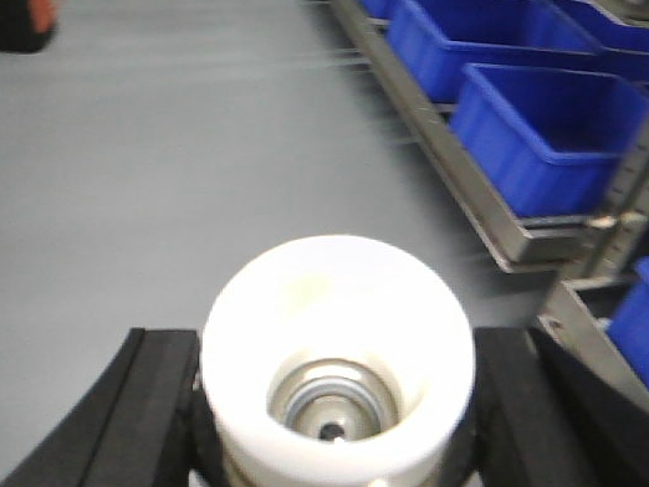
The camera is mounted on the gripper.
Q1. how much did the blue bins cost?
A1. can't tell from the photo

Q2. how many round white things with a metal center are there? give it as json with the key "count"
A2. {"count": 1}

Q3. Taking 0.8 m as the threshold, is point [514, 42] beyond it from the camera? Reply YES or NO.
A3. YES.

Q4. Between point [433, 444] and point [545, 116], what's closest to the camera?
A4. Point [433, 444].

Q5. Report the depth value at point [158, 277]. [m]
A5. 1.50 m.

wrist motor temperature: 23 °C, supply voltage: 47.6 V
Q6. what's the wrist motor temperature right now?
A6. the wrist motor is at 23 °c.

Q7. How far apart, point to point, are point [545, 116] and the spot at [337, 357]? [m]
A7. 1.54 m.

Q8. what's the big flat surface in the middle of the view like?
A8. smooth, plain and grey

